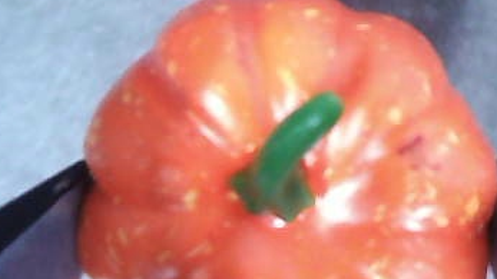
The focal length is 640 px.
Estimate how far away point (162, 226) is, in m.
0.098
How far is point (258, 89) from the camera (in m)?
0.104
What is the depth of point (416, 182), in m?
0.100
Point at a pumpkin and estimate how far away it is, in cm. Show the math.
Pixel: (290, 268)
Opposite edges: (94, 180), (493, 204)
Apparent size = sqrt((493 - 94)^2 + (204 - 180)^2) = 400 px
Real size ≈ 6.5 cm
Distance = focal length * real size / apparent size = 640 * 6.5 / 400 = 10.4 cm
